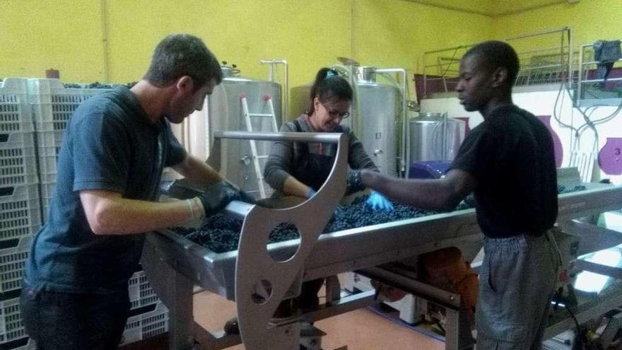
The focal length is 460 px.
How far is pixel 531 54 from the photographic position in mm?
5938

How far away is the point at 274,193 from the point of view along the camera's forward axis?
1.97 metres

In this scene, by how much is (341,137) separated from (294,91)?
135 inches

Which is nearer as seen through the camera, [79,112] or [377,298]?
[79,112]

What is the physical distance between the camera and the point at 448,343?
65.1 inches

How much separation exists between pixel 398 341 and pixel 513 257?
1.53 metres

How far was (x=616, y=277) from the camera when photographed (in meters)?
2.66

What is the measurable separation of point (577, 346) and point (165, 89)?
7.80 feet

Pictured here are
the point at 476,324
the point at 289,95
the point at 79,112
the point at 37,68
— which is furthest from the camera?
the point at 289,95

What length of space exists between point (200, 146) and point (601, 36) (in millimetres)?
4943

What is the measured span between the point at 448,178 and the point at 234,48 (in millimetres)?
3412

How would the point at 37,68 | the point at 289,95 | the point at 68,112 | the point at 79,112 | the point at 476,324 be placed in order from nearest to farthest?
the point at 79,112 < the point at 476,324 < the point at 68,112 < the point at 37,68 < the point at 289,95

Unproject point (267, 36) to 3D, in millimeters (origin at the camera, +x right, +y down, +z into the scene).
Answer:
(-429, -1368, 4570)

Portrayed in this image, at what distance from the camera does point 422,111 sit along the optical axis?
582cm

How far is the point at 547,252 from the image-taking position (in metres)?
1.49

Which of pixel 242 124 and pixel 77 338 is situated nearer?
pixel 77 338

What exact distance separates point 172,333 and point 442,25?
581 centimetres

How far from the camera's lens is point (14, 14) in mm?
3281

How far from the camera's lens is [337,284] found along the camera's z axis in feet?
7.41

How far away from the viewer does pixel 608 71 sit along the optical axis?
413cm

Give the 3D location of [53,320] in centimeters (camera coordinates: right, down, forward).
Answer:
(-70, 39, 125)

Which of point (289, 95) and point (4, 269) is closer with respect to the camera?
point (4, 269)

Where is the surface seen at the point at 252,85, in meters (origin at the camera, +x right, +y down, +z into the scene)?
(-0.48, -0.73, 3.80)
